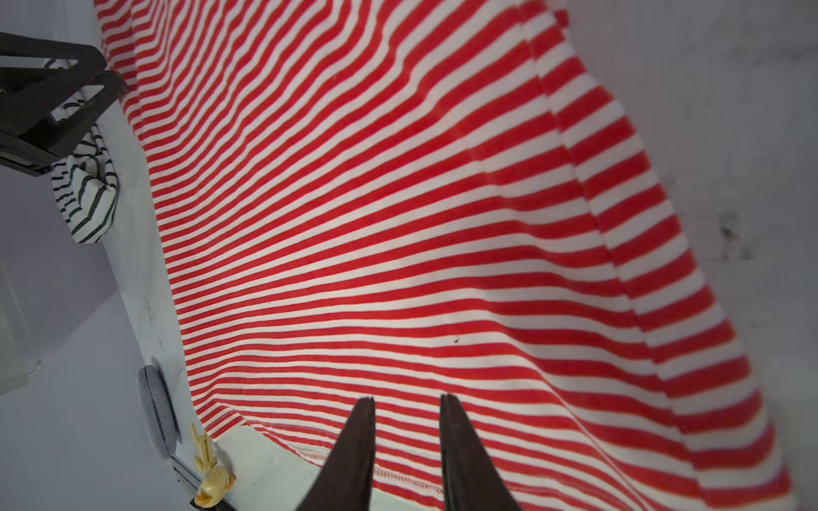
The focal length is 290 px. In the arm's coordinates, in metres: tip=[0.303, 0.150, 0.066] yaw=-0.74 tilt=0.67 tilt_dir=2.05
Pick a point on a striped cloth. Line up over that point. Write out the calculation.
Striped cloth: pixel (421, 231)
Spot straight below the gripper: (462, 343)
Gap right in the picture ~ -0.021 m
Gap up in the picture ~ 0.047 m
Picture right, in the arm's axes = (cos(yaw), sin(yaw)) = (cos(-0.74), sin(-0.74)) = (0.738, -0.674)
Picture up, in the arm's axes = (-sin(yaw), cos(yaw)) = (0.674, 0.738)
Move = gap right * picture right + gap up * picture up = -0.021 * (0.738, -0.674) + 0.047 * (0.674, 0.738) = (0.016, 0.049) m
Goal = tip + move = (0.303, 0.150) + (0.016, 0.049) = (0.319, 0.199) m
Distance to move = sqrt(0.016**2 + 0.049**2) = 0.052 m
Already lined up (within 0.02 m)? 0.052 >= 0.02, so no
